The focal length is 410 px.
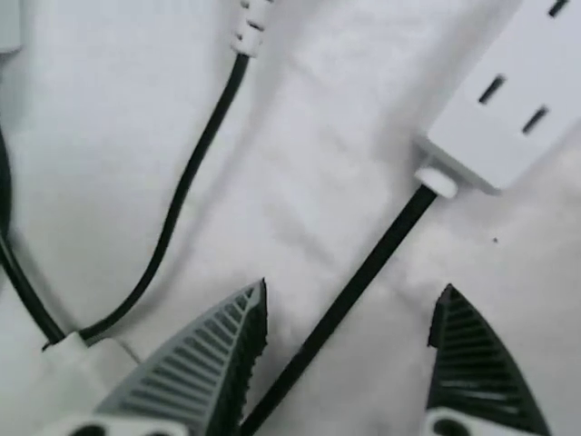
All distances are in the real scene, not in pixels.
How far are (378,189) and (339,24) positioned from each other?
4.0cm

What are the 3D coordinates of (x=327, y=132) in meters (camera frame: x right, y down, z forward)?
(0.011, -0.020, 0.102)

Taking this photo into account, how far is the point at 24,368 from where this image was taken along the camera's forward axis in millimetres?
135

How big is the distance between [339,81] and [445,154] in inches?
1.26

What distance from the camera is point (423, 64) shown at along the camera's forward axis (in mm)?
96

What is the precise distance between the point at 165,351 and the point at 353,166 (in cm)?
6.4

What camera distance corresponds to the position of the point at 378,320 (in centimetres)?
11.4

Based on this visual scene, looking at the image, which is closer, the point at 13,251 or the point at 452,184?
the point at 452,184

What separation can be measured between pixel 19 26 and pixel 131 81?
0.103 feet

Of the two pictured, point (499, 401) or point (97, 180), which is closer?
point (499, 401)

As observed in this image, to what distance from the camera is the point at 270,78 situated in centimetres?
10.0

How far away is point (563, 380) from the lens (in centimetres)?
11.3

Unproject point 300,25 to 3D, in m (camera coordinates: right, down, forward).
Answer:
(0.004, -0.044, 0.097)

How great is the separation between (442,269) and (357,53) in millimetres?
58

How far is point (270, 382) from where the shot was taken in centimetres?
12.5

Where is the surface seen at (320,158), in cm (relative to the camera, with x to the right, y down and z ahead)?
(0.9, -1.4, 10.4)

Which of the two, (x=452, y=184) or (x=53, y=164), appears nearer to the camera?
(x=452, y=184)

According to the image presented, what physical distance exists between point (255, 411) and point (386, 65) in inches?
3.98

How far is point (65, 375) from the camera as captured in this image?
13.1 cm

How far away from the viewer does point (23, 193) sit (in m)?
0.12

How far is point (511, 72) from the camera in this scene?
0.247 ft
